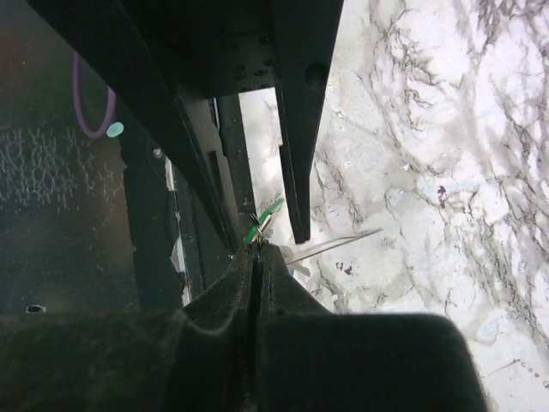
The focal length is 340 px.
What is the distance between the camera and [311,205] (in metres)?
0.385

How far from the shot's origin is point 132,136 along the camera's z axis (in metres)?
0.414

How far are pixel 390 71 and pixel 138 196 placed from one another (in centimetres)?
33.3

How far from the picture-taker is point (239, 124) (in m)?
0.404

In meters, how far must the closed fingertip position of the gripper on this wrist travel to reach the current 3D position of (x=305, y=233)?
0.021

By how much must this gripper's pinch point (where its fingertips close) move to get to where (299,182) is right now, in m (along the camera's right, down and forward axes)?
(0.015, -0.030, -0.013)

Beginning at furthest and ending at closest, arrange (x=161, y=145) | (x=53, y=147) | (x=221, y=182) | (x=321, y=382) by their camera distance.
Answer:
(x=53, y=147) > (x=221, y=182) > (x=161, y=145) > (x=321, y=382)

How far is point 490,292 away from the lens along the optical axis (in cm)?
35.7

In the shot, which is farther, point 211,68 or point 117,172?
point 117,172

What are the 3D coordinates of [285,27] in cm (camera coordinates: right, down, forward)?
(0.2, -5.1, 9.4)

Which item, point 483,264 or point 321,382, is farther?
point 483,264

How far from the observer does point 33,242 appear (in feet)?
1.371

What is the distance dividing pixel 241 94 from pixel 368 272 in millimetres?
255

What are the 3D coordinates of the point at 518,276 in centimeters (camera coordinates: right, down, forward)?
(25.8, 7.3, 35.5)

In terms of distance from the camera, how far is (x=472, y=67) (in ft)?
1.236

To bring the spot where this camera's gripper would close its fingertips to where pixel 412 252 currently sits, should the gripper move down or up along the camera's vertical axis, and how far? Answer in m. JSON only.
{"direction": "down", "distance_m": 0.029}

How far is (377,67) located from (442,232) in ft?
0.661

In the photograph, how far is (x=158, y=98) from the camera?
10.7cm

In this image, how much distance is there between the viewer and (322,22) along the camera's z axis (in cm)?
9.4

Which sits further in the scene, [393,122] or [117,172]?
[117,172]

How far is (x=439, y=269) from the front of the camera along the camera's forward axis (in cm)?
36.4

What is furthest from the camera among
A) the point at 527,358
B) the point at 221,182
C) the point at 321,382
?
the point at 527,358

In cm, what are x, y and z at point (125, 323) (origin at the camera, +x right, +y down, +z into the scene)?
(-1.5, 1.1, 3.3)

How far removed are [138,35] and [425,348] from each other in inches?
3.87

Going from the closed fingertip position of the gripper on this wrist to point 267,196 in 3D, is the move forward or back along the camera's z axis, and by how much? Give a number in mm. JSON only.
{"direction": "forward", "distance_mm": 242}

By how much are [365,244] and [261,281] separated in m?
0.296

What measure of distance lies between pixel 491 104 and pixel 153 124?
1.282 ft
